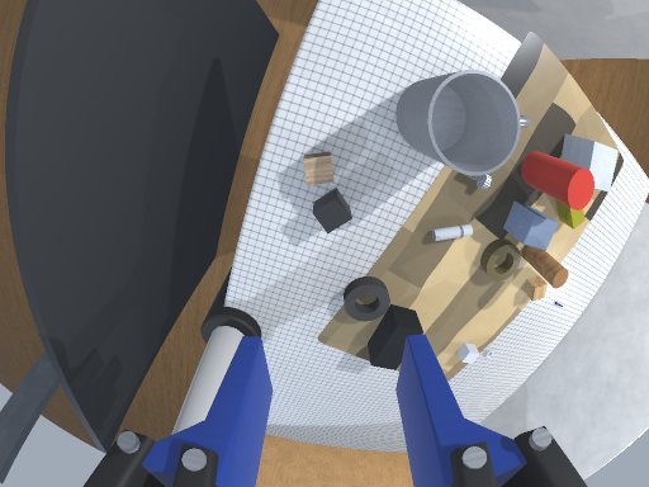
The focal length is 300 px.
the block at (x=332, y=211) observed depth (metres)	0.295
the cylinder at (x=559, y=179) observed depth (metres)	0.236
the battery at (x=451, y=232) observed depth (metres)	0.329
